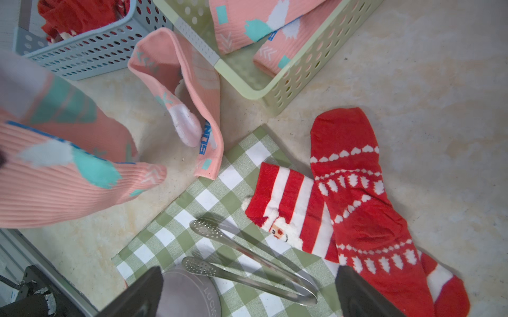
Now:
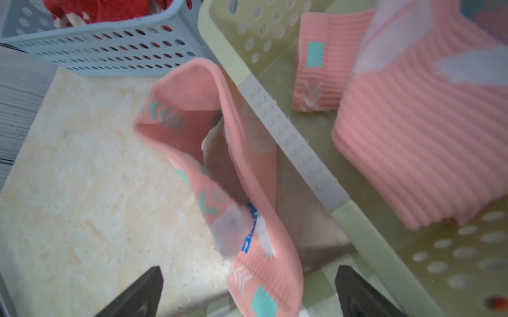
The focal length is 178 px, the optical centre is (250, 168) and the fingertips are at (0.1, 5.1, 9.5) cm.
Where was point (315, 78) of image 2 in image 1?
[226, 30]
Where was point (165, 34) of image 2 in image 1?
[128, 32]
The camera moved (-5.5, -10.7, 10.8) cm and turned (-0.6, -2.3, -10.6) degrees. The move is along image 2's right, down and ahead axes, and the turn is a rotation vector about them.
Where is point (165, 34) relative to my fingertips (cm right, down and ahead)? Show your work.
In image 1: (128, 32)
Lens distortion: small, but non-square pixels can throw off triangulation
Depth by eye: about 15.0 cm
Right of the camera: about -7.2 cm
Down from the camera: about -10.5 cm
Offset = (right, down, depth) - fingertips = (-7.2, -10.5, 15.0) - (0.1, 5.1, 9.5) = (-7.3, -15.6, 5.5) cm
If I closed now, would that point be between the fingertips? no
